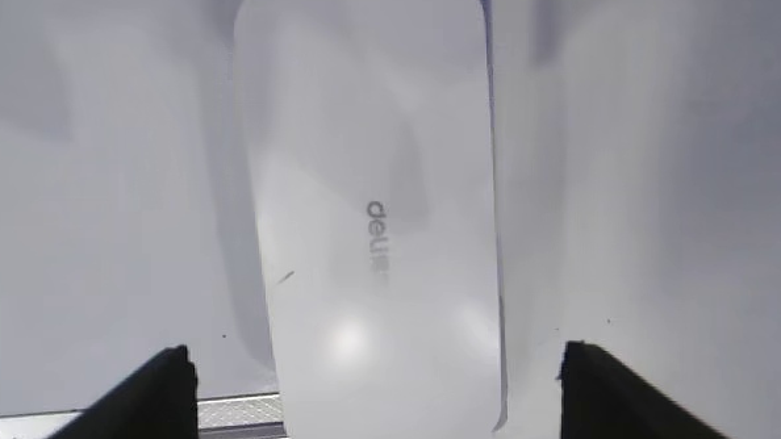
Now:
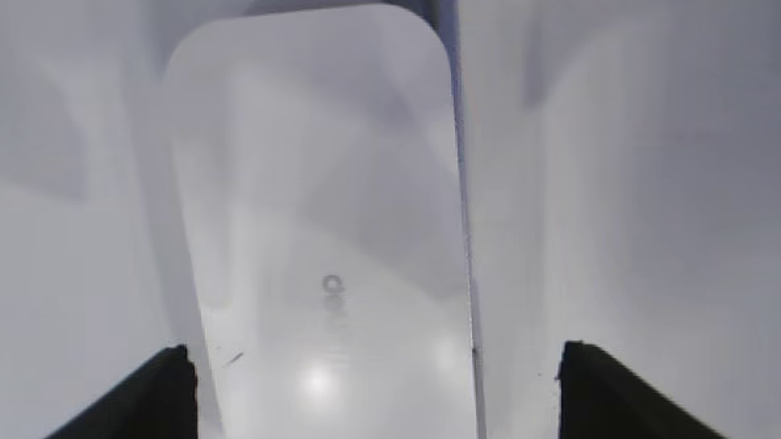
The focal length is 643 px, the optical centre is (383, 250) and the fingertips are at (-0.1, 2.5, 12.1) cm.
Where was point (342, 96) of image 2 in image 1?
[389, 47]
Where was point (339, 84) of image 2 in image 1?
[387, 36]
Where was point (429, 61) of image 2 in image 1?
[466, 18]
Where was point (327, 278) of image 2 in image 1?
[371, 203]
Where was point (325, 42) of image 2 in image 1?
out of view
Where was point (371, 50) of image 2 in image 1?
[416, 4]
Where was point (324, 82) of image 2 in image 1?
[373, 33]
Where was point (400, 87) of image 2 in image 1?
[440, 38]
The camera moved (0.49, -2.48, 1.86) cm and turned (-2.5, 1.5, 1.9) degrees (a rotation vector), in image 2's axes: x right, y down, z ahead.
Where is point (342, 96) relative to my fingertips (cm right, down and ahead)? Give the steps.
In image 1: (389, 47)
Lens distortion: small
Corrected for the turn = (389, 47) rotated by (2.5, -1.5, -1.9) degrees = (365, 16)
Disparity in y = 16 - 96 = -80 px
Pixels from centre = 16 - 250 = -234 px
Depth = (focal length * move down - pixels from centre * move ahead) / disparity = (643 * (-2.48) - (-234) * 1.86) / (-80) = (-1594.64 - (-435.24)) / (-80) = -1159.4 / (-80) = 14.5 cm
Right of the camera = (x - centre x) * depth / focal length = (342 - 383) * 14.5 / 643 = -0.9 cm
Down from the camera = (y - centre y) * depth / focal length = (96 - 250) * 14.5 / 643 = -3.5 cm
From the fingertips = (right, down, depth) - fingertips = (-0.9, -3.5, 14.5) - (-0.1, 2.5, 12.1) = (-0.8, -6.0, 2.4) cm
Between the fingers? no
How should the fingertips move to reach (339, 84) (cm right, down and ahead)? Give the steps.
In image 1: (387, 36)
Lens distortion: small
Corrected for the turn = (387, 36) rotated by (2.5, -1.5, -1.9) degrees = (362, 5)
Disparity in y = 5 - 84 = -79 px
Pixels from centre = 5 - 250 = -245 px
Depth = (focal length * move down - pixels from centre * move ahead) / disparity = (643 * (-2.48) - (-245) * 1.86) / (-79) = (-1594.64 - (-455.7)) / (-79) = -1138.94 / (-79) = 14.4 cm
Right of the camera = (x - centre x) * depth / focal length = (339 - 383) * 14.4 / 643 = -1.0 cm
Down from the camera = (y - centre y) * depth / focal length = (84 - 250) * 14.4 / 643 = -3.7 cm
From the fingertips = (right, down, depth) - fingertips = (-1.0, -3.7, 14.4) - (-0.1, 2.5, 12.1) = (-0.9, -6.2, 2.3) cm
Between the fingers? no
